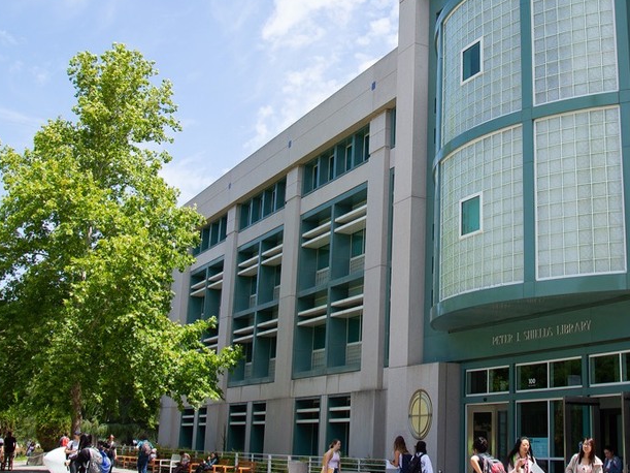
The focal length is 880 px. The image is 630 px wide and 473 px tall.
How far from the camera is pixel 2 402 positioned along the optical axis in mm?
34322

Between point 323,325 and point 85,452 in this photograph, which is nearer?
point 85,452

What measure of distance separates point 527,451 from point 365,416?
19.5 m

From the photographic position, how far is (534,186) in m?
21.3

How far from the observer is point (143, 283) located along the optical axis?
108 ft

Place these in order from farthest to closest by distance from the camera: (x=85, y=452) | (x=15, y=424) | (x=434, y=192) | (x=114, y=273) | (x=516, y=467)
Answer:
(x=15, y=424), (x=114, y=273), (x=434, y=192), (x=85, y=452), (x=516, y=467)

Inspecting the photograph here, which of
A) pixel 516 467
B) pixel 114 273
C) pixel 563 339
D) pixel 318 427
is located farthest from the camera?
pixel 318 427

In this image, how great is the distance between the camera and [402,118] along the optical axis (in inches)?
1209

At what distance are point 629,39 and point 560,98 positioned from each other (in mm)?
2180

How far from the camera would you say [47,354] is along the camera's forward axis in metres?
31.9

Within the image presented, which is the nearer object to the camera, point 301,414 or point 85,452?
point 85,452

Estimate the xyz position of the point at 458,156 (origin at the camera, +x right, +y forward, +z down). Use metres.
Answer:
(3.99, 24.27, -2.23)

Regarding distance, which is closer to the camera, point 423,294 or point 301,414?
point 423,294

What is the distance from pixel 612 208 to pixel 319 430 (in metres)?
21.6

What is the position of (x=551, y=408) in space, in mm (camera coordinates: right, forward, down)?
(6099, 22386, 4455)

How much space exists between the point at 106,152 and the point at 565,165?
827 inches

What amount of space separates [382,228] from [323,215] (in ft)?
24.3

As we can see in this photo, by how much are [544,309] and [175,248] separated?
18733mm

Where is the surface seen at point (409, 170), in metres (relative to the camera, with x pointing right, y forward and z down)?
(3.23, 29.77, -2.22)

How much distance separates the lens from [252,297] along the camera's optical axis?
4899 cm

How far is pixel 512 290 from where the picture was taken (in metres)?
21.0

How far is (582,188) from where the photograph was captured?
803 inches

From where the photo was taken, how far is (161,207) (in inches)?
1407
